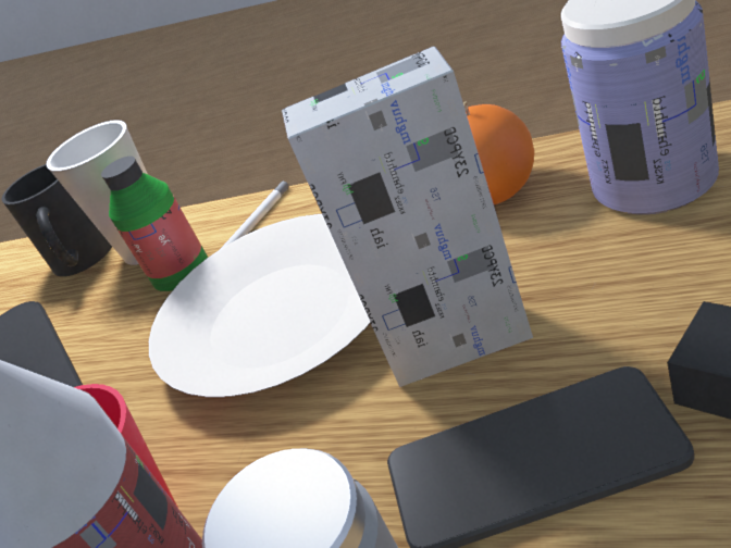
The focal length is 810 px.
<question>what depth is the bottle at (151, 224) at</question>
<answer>It's about 641 mm away.</answer>
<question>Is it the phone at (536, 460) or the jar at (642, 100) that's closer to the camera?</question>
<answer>Should be the phone.</answer>
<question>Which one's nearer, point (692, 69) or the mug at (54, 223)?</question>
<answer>Point (692, 69) is nearer the lens.</answer>
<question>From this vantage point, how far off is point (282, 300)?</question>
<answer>It's roughly 607 mm from the lens.</answer>
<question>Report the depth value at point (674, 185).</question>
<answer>Roughly 527 mm.</answer>
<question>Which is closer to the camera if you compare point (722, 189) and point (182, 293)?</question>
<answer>I'd say point (722, 189).</answer>
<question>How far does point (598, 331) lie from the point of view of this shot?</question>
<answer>It's 483 mm away.</answer>
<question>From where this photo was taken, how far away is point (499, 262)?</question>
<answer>Somewhere near 460 mm.</answer>
